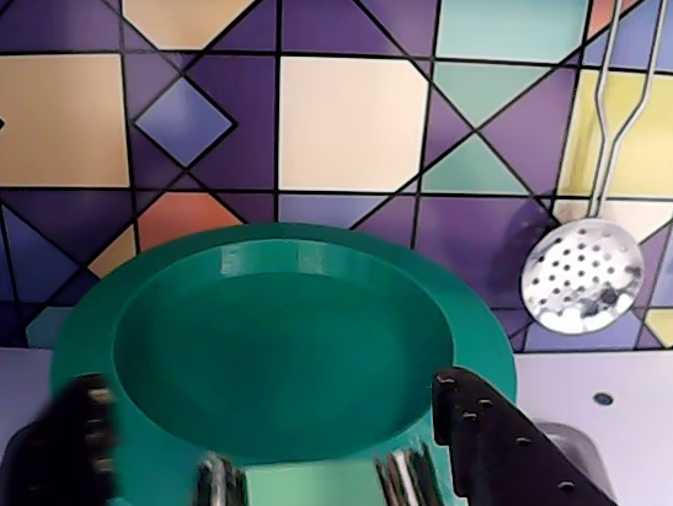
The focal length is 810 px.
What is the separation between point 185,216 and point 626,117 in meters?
0.20

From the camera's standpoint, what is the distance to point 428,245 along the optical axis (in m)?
0.37

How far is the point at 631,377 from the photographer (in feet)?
1.28

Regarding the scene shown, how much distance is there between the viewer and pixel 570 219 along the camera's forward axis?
0.37 metres

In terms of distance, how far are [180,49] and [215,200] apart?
6.8 centimetres

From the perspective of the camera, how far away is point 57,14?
1.024ft

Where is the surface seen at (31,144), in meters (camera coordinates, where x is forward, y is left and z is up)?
(0.339, 0.130, 0.046)

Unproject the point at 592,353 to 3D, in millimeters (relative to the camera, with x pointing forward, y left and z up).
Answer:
(407, -131, -52)

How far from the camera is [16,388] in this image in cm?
36.8

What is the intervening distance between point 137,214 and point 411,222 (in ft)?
0.40

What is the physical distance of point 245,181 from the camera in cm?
35.1

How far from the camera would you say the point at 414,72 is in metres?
0.33

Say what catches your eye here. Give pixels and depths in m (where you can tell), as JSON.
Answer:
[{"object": "round green lid", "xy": [284, 340]}, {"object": "lighter green strip", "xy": [310, 497]}, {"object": "perforated skimmer", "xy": [578, 275], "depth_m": 0.356}]

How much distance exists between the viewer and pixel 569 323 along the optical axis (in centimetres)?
36.3

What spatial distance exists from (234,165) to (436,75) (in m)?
0.09
